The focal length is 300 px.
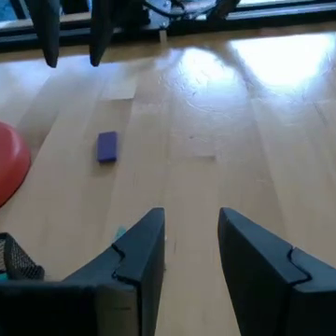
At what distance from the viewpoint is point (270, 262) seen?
6.7 centimetres

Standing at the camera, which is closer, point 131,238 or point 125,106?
point 131,238

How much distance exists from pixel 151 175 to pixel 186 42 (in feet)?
1.029

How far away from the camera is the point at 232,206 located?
9.84 inches

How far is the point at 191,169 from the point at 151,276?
21.2 cm

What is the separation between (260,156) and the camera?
0.291m

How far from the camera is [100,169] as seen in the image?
11.64 inches

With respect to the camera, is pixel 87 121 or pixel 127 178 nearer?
pixel 127 178

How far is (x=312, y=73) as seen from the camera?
0.397 m

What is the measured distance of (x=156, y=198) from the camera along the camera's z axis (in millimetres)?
263

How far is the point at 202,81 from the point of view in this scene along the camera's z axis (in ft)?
1.326

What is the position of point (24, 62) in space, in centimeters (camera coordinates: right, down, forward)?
(-24.5, -18.0, 50.8)

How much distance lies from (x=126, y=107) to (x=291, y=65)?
9.19 inches

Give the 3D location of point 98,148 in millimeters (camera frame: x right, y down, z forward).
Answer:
(-73, -21, 315)

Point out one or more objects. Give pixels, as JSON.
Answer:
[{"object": "clips", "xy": [120, 229]}]

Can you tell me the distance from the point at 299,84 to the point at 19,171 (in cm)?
33.8

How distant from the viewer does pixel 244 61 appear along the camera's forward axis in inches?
17.15
